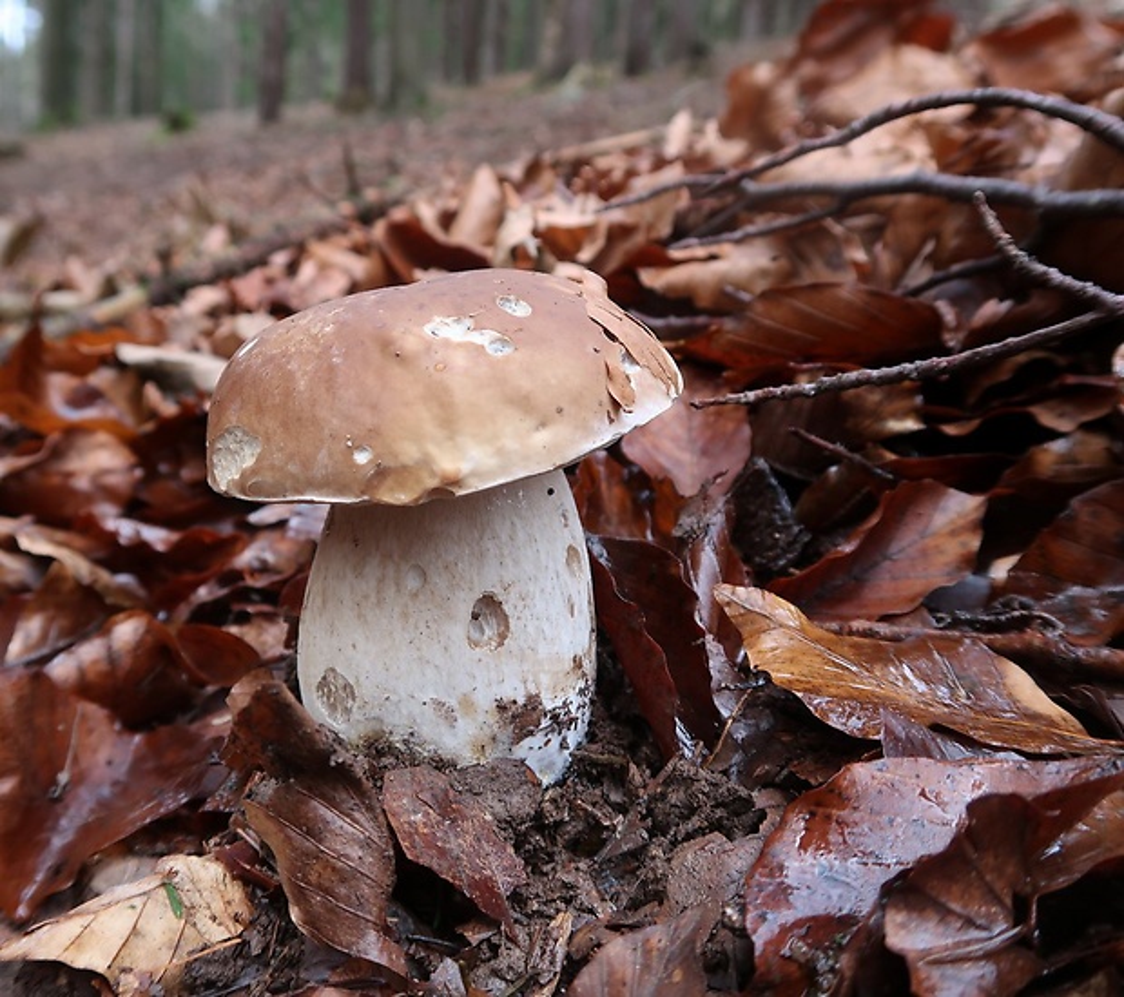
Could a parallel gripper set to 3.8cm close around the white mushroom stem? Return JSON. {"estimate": false}
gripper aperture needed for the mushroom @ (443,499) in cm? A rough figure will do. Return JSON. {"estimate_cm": 10}
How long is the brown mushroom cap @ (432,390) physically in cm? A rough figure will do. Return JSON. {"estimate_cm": 9}
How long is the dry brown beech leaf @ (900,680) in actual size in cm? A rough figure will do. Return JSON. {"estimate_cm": 8}
